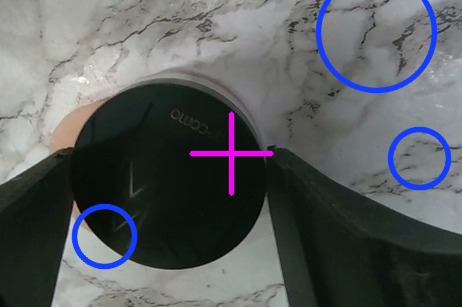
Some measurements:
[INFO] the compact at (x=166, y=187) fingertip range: 1.7cm
